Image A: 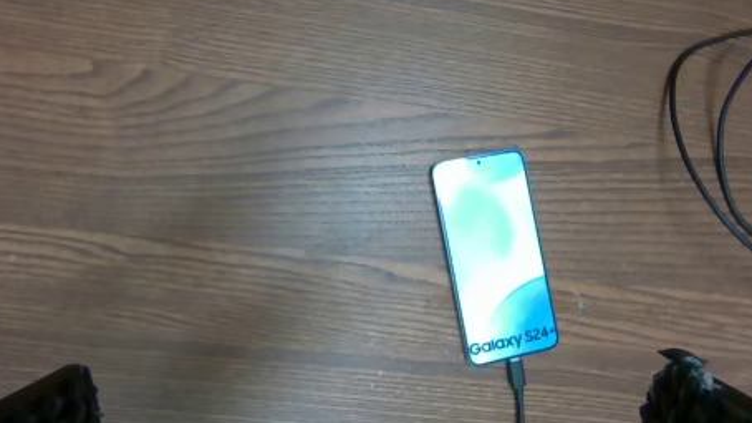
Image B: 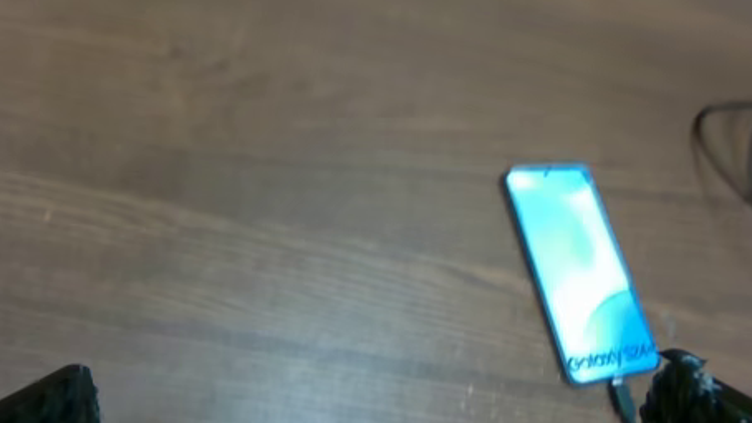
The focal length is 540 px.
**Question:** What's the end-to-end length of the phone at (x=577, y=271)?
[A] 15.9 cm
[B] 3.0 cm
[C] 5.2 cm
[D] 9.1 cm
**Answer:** [A]

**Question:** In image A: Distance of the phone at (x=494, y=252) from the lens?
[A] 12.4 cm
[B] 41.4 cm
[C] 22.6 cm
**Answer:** [B]

